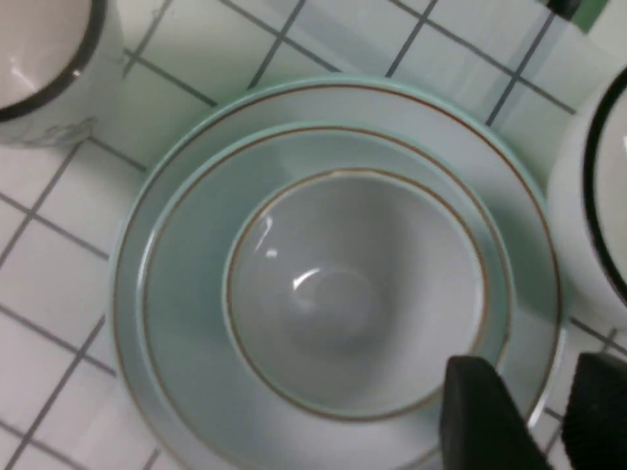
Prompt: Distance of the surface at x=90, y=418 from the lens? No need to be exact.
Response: 25 cm

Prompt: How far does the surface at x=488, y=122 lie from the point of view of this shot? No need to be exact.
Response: 27 cm

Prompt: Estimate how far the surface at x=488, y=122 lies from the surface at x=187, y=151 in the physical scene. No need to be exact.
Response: 14 cm

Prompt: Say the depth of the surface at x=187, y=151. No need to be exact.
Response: 25 cm

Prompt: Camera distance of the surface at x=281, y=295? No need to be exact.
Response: 26 cm

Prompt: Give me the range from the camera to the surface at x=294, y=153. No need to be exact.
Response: 26 cm

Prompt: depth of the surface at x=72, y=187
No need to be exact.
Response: 26 cm

